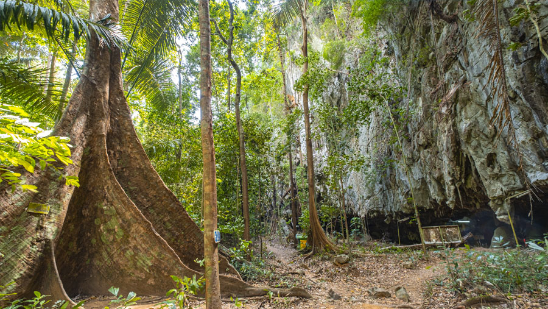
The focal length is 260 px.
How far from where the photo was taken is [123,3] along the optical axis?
674 cm

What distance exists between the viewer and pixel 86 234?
12.4 ft

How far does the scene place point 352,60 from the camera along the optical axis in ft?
47.7

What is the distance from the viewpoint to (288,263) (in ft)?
31.6

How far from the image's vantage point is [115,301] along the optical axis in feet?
6.73

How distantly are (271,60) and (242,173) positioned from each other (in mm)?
16091

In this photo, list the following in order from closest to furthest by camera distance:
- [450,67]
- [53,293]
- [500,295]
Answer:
1. [53,293]
2. [500,295]
3. [450,67]

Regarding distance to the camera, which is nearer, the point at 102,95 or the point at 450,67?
the point at 102,95

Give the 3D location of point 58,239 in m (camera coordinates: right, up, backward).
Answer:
(-2.82, -1.12, -3.35)

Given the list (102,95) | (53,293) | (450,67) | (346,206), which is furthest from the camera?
(346,206)

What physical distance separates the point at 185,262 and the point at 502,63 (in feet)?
17.0

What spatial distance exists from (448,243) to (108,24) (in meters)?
10.8

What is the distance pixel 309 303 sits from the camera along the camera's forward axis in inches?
184

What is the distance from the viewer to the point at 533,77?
5773 mm

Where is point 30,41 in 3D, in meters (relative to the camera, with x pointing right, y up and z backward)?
(-8.41, 3.89, -8.82)

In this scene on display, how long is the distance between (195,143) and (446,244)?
9.68m

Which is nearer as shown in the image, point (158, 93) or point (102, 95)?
point (102, 95)

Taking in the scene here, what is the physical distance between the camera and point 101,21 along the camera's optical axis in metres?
4.09

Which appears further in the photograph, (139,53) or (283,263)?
(283,263)

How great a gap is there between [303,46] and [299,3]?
5.74 feet

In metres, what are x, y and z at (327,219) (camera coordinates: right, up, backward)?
(2.41, -2.92, -11.45)

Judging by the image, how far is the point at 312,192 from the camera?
33.6 ft

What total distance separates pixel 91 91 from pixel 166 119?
638 centimetres
